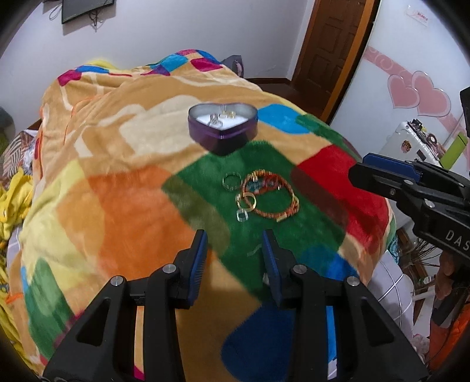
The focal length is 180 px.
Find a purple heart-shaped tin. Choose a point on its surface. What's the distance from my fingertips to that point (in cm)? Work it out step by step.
Where the fingertips would meet: pixel (235, 236), depth ≈ 13.1 cm
Purple heart-shaped tin: pixel (223, 129), depth ≈ 19.8 cm
Ahead = object depth − fingertip depth = 19.8 − 13.1 = 6.7 cm
Right of the fingertips ≈ -1.4 cm
Down from the fingertips ≈ -10.3 cm
Straight-line distance = √(ahead² + right² + down²) = √(6.7² + (-1.4)² + (-10.3)²) = 12.4 cm
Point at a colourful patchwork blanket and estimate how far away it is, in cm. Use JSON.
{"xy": [132, 182], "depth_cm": 17.8}
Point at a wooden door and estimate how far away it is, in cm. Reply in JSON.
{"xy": [332, 49], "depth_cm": 121.6}
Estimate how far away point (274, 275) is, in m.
0.074
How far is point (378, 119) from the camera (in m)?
0.788
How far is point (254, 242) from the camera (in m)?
0.153
